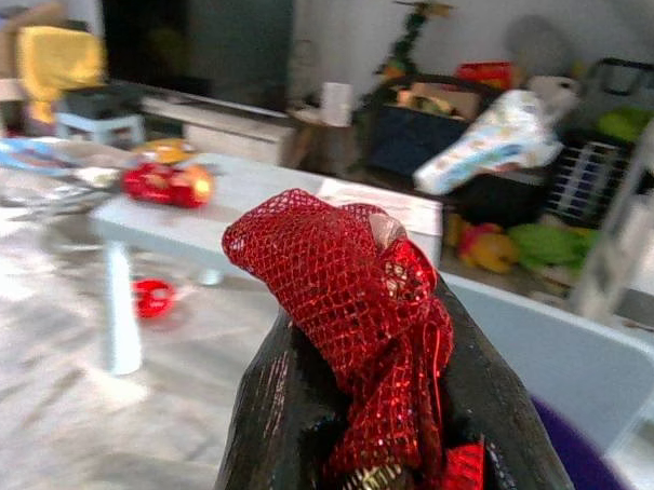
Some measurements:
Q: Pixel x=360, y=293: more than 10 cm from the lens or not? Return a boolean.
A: False
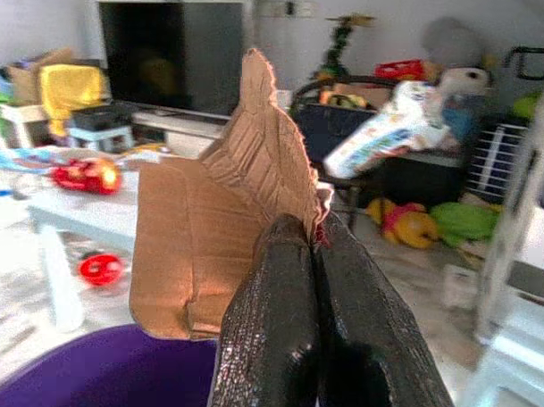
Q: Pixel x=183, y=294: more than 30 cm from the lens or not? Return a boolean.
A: False
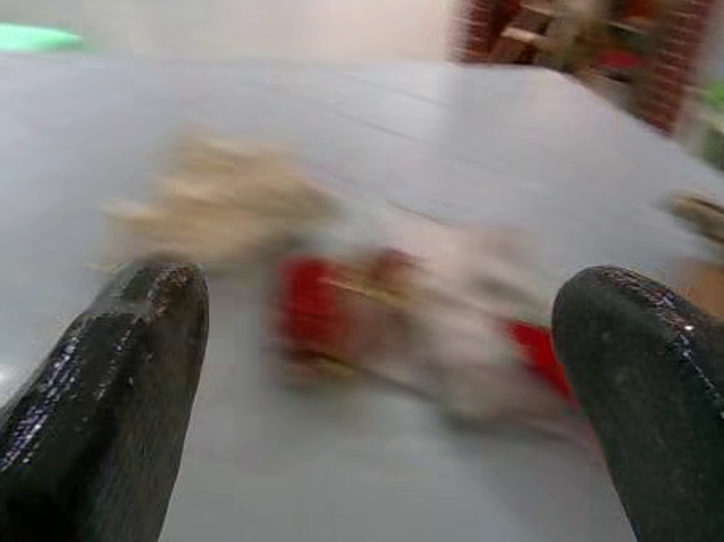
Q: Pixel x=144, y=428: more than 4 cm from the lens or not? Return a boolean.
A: True
